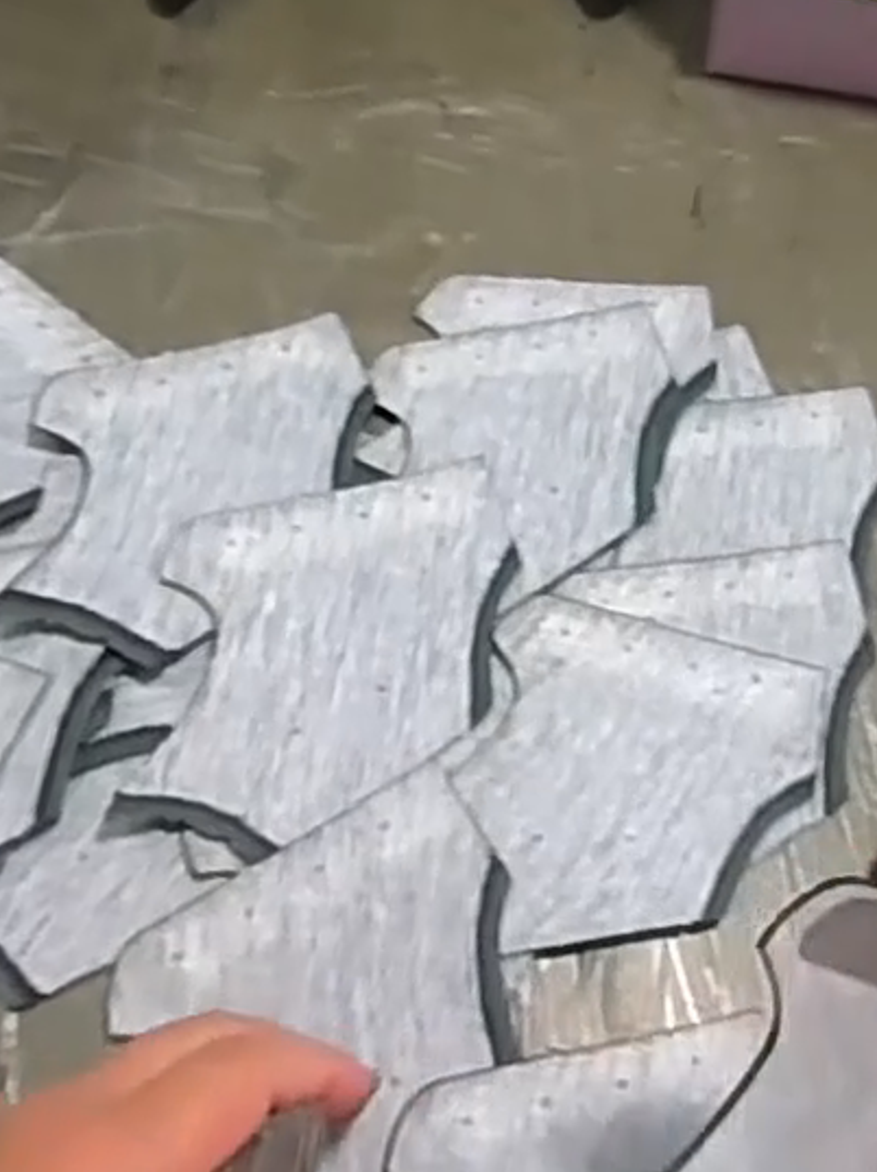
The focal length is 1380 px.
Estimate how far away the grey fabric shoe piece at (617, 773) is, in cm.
41.9
